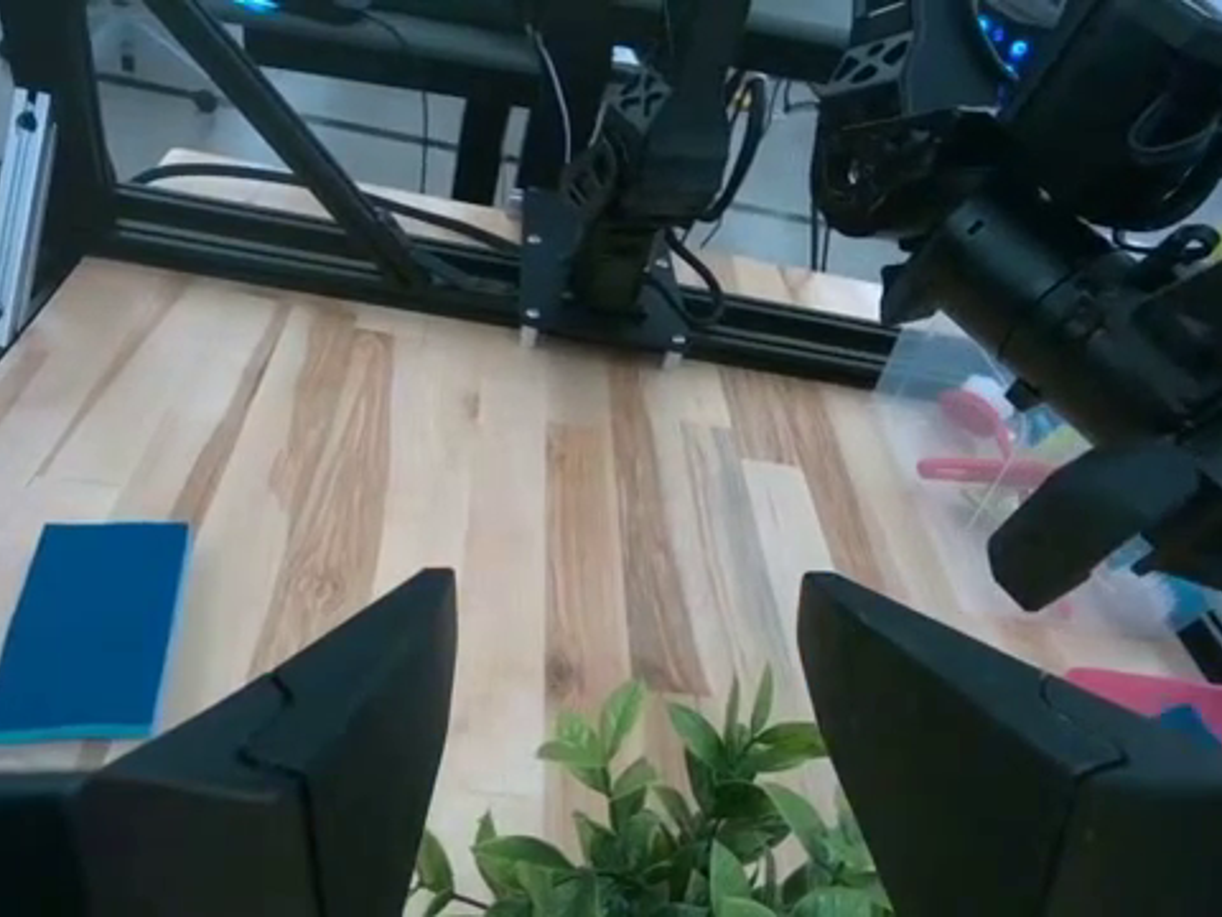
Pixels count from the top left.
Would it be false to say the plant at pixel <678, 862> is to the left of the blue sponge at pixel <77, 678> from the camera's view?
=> Yes.
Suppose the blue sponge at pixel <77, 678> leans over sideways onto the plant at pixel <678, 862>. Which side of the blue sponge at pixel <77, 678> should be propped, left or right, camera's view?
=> Right.
